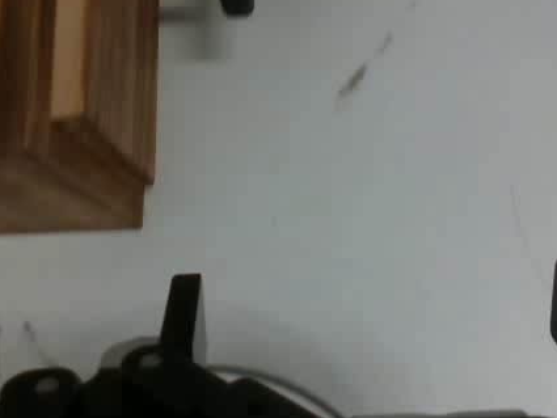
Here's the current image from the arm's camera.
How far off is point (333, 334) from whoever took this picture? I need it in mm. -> 357
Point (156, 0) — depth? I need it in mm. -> 398
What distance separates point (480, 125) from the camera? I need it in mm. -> 376
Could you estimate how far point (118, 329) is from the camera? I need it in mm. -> 367
